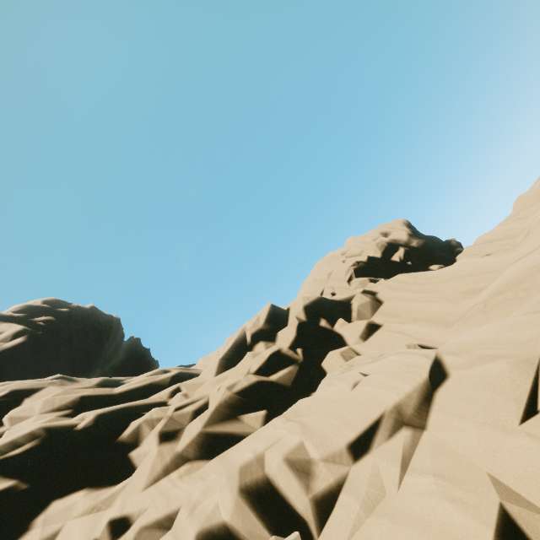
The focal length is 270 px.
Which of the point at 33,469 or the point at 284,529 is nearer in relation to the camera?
the point at 284,529

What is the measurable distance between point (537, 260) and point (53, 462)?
17.0 metres

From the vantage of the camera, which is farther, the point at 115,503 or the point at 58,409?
the point at 58,409

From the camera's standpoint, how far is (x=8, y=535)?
7848 millimetres

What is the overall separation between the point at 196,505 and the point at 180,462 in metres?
2.70

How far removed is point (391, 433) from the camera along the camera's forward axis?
568 centimetres

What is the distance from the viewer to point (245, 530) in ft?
18.0

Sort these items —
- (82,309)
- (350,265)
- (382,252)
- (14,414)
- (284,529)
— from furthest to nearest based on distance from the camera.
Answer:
1. (82,309)
2. (382,252)
3. (350,265)
4. (14,414)
5. (284,529)

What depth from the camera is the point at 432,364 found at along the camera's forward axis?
6.50 metres

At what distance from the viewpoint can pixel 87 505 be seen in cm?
806

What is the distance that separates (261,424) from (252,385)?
1.54 m

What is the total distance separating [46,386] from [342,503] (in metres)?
14.8

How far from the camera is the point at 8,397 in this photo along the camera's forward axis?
40.7 feet

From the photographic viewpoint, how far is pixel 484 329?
668 centimetres

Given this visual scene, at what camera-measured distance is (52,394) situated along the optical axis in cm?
1231

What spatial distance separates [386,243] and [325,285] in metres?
6.34

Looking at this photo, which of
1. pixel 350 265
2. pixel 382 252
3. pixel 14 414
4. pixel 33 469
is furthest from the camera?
pixel 382 252

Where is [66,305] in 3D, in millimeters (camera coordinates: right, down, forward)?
(-32051, 5508, 42469)

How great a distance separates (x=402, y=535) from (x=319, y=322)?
359 inches

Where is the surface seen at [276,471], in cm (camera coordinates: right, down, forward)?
(14, 435, 583)

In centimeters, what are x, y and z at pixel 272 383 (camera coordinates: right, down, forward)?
(8, 457, 1088)

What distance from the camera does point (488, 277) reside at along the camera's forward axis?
10.1m
